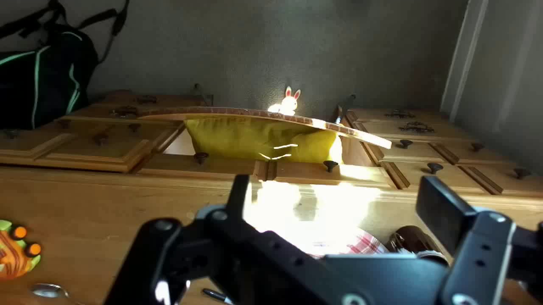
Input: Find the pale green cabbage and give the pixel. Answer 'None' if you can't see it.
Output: None
